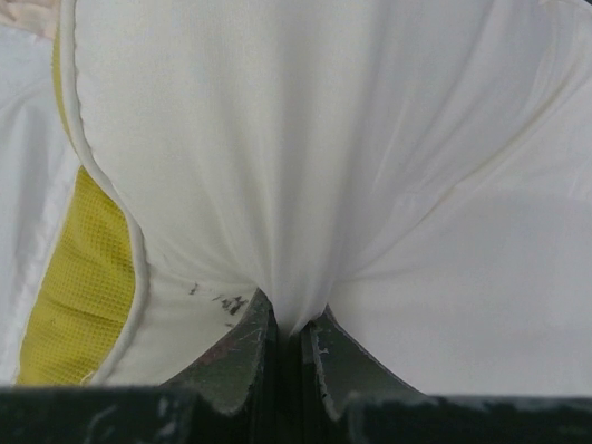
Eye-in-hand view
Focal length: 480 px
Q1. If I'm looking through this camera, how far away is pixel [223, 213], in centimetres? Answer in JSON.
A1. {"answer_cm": 13.0}

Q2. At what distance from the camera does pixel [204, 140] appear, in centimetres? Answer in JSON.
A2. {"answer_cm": 12.6}

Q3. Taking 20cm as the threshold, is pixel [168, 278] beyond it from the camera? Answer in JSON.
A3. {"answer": false}

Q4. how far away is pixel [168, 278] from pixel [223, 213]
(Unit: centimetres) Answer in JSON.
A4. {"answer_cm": 3.1}

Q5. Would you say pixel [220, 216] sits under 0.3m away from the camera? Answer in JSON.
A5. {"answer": true}

